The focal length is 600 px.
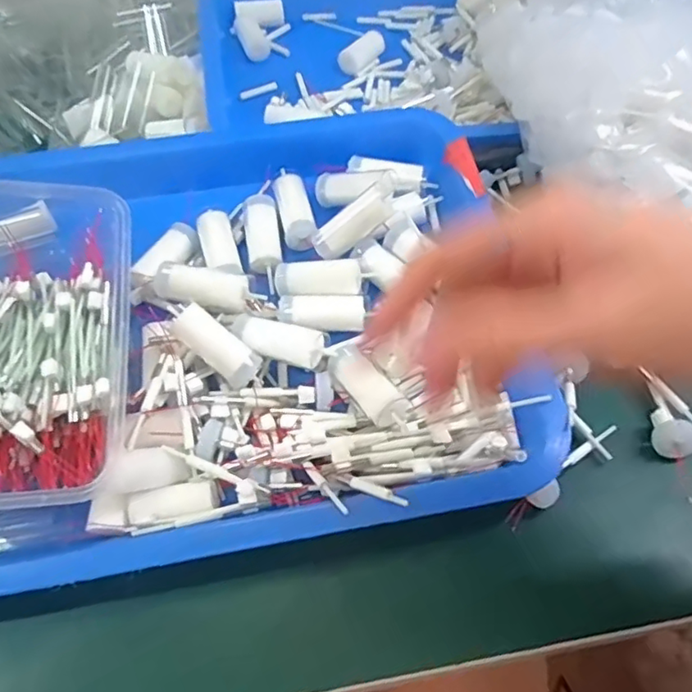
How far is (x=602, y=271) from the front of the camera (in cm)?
16.8

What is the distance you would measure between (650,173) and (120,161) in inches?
12.37

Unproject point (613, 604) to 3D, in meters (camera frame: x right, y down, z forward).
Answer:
(0.128, 0.124, 0.288)

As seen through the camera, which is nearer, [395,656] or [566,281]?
[566,281]

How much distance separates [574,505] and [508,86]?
0.275 metres

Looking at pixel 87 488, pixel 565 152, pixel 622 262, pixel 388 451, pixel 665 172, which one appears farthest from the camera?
pixel 565 152

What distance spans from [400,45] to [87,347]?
374mm

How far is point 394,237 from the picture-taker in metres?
0.358

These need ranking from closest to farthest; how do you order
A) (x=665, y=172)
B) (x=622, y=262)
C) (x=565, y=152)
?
(x=622, y=262) → (x=665, y=172) → (x=565, y=152)

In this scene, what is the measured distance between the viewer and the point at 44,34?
1.764ft

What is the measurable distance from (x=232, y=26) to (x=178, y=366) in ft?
1.101

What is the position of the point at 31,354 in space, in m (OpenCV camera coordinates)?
(-0.154, 0.004, 0.293)

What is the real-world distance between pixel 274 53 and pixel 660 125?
30.4cm

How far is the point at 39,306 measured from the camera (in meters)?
0.311

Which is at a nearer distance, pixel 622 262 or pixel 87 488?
pixel 622 262

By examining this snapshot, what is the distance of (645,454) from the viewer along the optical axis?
0.302 metres

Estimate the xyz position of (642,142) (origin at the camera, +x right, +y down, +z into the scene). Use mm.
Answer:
(166, -114, 337)

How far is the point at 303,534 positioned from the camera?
0.875 feet

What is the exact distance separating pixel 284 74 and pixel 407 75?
0.318 ft

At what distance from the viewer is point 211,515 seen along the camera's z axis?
0.280m

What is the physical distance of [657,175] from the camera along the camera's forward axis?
333mm

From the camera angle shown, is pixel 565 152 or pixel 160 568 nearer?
pixel 160 568

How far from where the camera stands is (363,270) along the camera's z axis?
1.141 ft
